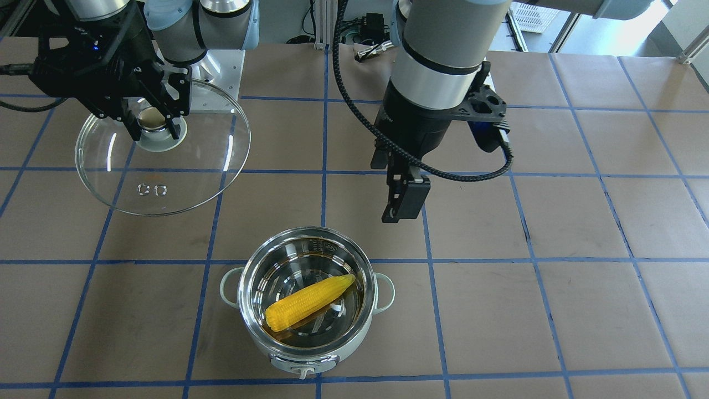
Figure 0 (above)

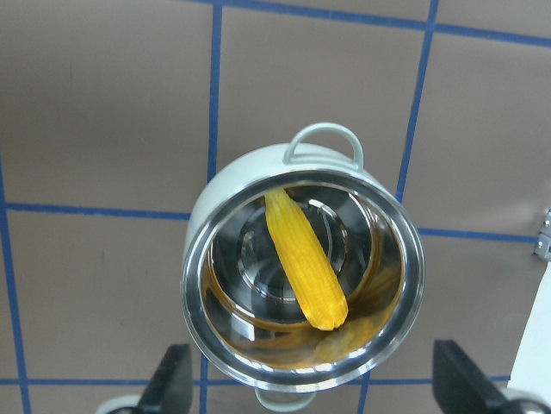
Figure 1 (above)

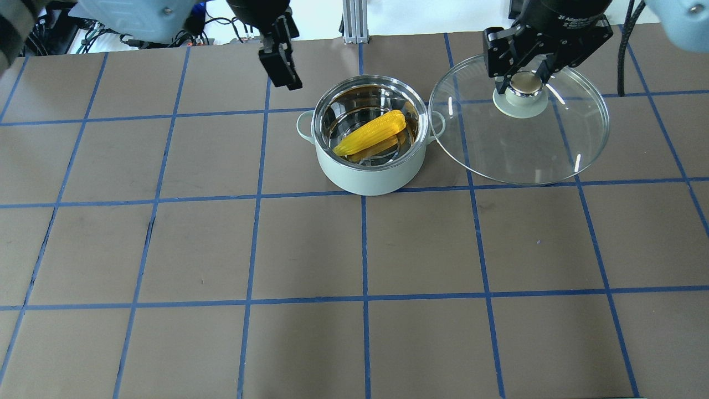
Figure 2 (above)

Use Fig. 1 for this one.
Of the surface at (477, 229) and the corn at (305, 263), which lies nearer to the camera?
the corn at (305, 263)

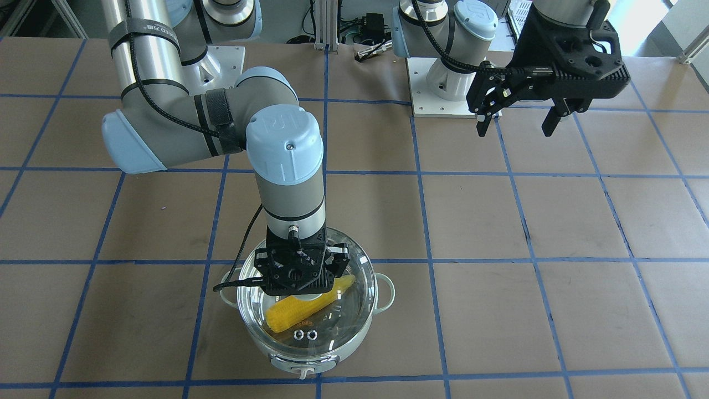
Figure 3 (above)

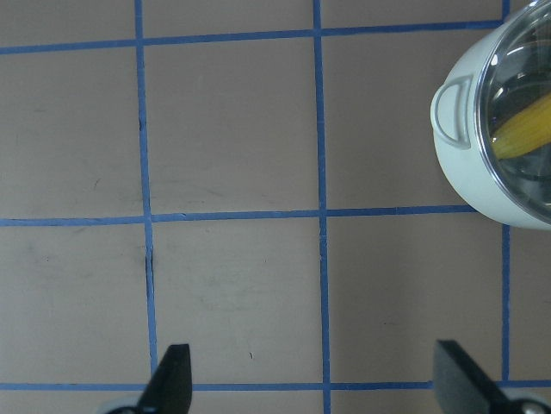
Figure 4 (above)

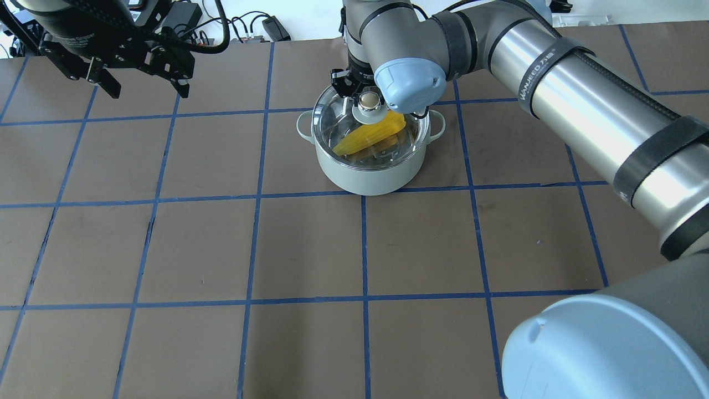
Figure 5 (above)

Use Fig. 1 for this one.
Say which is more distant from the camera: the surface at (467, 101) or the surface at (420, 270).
the surface at (467, 101)

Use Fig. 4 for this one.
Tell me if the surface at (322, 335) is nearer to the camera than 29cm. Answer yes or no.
no

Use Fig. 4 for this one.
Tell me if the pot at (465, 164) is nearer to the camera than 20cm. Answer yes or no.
no

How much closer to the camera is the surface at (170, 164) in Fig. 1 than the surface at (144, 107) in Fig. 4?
7.5cm

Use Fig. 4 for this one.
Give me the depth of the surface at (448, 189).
52.2cm

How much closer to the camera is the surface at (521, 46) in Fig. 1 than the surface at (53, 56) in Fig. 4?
7.4cm

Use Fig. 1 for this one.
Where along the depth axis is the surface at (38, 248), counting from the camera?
47.5cm

